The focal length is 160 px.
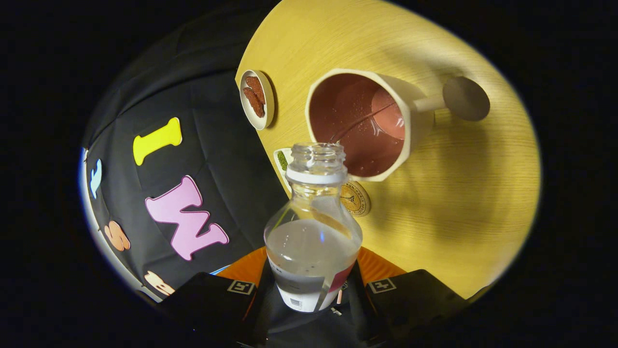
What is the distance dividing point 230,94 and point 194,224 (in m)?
0.741

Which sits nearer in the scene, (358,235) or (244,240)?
(358,235)

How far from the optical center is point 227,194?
0.590 m

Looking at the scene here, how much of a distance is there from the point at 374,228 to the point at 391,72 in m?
0.318

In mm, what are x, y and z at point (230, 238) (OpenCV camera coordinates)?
(-359, 287, 574)

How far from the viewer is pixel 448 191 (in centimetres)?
14.2

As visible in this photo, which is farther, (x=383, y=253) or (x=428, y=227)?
(x=383, y=253)

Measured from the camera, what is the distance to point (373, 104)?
154 millimetres

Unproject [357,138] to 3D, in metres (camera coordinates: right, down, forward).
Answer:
(0.044, -0.048, 0.150)

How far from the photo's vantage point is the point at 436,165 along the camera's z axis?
0.474 ft

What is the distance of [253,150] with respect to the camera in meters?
0.651

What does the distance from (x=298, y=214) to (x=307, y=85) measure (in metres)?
0.257

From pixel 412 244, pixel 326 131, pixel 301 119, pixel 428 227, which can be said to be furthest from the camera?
pixel 301 119

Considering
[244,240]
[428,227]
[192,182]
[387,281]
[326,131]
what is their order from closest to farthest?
[387,281]
[326,131]
[428,227]
[192,182]
[244,240]

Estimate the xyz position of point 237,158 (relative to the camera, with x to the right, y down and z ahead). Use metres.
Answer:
(-0.322, -0.109, 0.619)

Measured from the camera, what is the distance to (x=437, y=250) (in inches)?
7.24

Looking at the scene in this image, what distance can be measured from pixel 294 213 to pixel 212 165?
0.640 meters

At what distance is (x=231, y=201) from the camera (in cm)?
59.5

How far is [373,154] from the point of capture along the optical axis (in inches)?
5.51

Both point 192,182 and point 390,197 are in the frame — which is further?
point 192,182

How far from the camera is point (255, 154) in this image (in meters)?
0.655

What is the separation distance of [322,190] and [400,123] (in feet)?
0.444

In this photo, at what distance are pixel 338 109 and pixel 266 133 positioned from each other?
0.386 m
